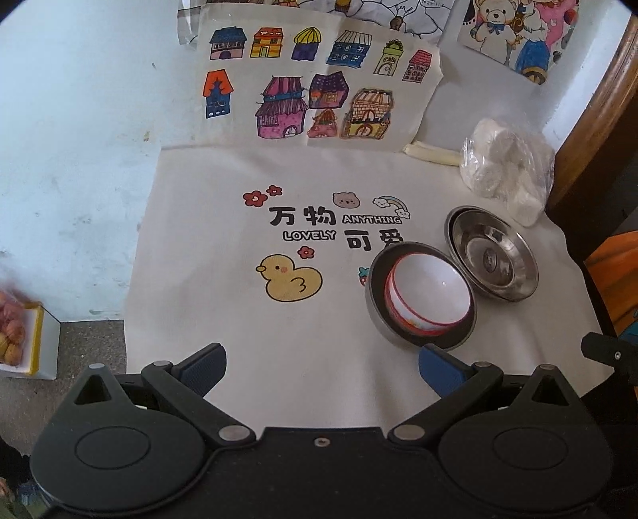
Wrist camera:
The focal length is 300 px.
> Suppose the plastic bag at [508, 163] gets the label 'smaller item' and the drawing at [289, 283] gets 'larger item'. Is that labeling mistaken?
Yes
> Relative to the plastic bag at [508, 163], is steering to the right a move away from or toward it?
Toward
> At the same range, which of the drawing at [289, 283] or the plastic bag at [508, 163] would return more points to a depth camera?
The plastic bag
